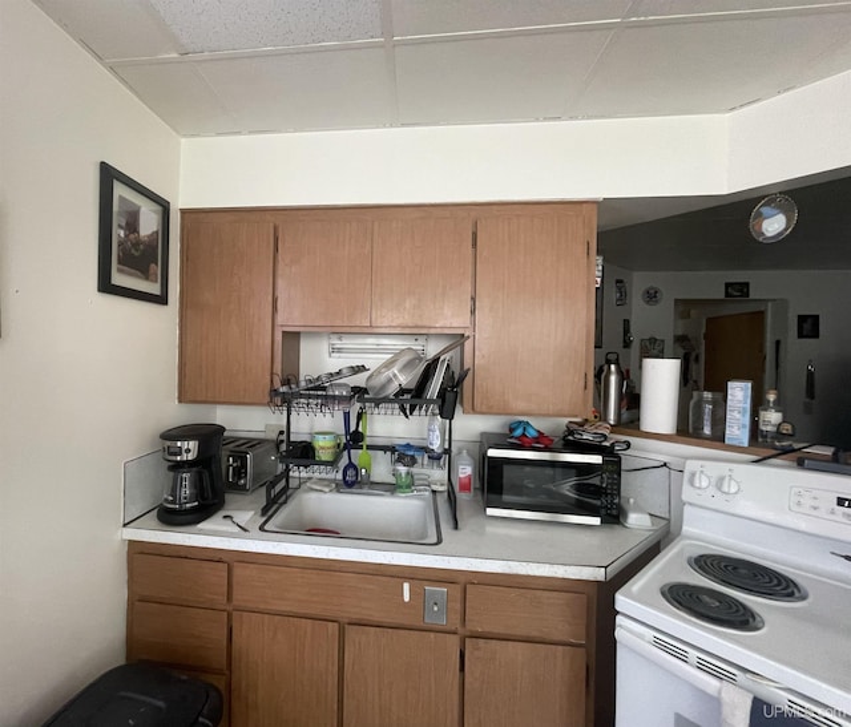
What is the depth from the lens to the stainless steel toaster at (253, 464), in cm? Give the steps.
Opposite edges: (249, 437), (249, 492)
Physical span across the line of sight ≈ 24.5 cm
Apparent span = 492 − 437 = 55 px
Focal length ≈ 350 px
Distance from the camera = focal length × physical span / apparent span = 350 × 24.5 / 55 = 155.9 cm
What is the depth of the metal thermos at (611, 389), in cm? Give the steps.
Opposite edges: (611, 352), (611, 426)
Physical span across the line of sight ≈ 34.3 cm
Apparent span = 426 − 352 = 74 px
Distance from the camera = focal length × physical span / apparent span = 350 × 34.3 / 74 = 162.2 cm
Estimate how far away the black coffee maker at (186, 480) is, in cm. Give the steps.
Opposite edges: (191, 423), (190, 525)
Physical span across the line of sight ≈ 38.5 cm
Apparent span = √((191 − 190)² + (525 − 423)²) = 102 px
Distance from the camera = focal length × physical span / apparent span = 350 × 38.5 / 102 = 132.1 cm
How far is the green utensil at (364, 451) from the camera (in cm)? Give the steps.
Opposite edges: (364, 411), (364, 475)
Physical span across the line of sight ≈ 30.4 cm
Apparent span = 475 − 411 = 64 px
Distance from the camera = focal length × physical span / apparent span = 350 × 30.4 / 64 = 166.2 cm
